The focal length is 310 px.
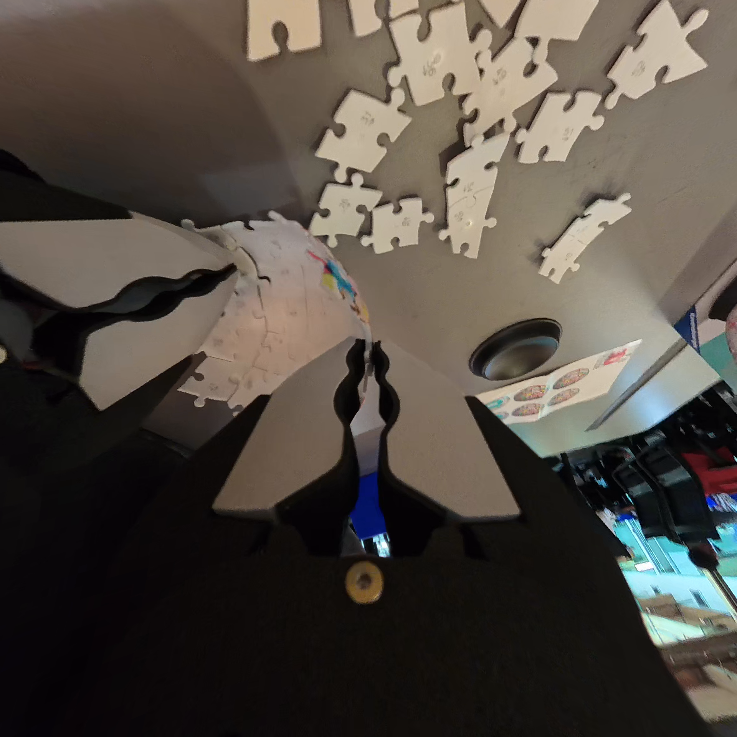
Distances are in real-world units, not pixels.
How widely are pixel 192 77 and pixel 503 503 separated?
0.553 feet

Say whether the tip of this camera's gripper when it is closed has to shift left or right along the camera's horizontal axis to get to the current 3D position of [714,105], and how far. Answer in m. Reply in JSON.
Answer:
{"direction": "right", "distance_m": 0.174}

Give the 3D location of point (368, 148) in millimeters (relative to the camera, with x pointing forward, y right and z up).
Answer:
(139, 0, 99)

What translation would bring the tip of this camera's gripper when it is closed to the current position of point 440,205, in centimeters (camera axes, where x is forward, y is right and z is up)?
(2.8, 4.0, 7.9)

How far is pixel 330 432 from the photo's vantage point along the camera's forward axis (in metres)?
0.081

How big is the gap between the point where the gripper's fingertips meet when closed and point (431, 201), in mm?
91

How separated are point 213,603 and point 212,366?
0.538ft

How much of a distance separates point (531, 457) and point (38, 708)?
0.960ft

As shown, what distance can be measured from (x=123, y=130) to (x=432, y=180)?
0.438 feet

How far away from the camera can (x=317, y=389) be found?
0.314 feet

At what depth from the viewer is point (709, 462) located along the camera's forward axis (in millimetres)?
2134

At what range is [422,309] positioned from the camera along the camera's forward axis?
23.8 cm

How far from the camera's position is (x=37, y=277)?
0.091 meters

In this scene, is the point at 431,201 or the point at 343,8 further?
the point at 431,201

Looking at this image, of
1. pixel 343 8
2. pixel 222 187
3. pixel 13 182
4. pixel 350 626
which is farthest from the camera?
pixel 222 187

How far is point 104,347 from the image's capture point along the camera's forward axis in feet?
0.359

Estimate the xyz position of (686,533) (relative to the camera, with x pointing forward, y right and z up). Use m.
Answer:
(2.341, 2.410, -1.251)

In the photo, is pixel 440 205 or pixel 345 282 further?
pixel 440 205

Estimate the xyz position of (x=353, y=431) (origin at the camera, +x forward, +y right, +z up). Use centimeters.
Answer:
(40.0, -1.9, -8.2)

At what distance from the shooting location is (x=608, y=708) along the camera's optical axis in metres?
0.038

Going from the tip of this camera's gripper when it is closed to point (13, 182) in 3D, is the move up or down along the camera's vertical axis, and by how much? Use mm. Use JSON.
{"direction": "up", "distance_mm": 41}

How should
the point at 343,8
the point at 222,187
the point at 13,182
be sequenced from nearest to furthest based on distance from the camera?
1. the point at 13,182
2. the point at 343,8
3. the point at 222,187

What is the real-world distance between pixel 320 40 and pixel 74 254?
0.112 m

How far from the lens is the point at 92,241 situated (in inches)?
4.02

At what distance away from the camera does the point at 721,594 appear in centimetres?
405.7

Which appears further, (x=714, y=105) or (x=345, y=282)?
(x=714, y=105)

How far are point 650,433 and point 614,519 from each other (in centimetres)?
126.8
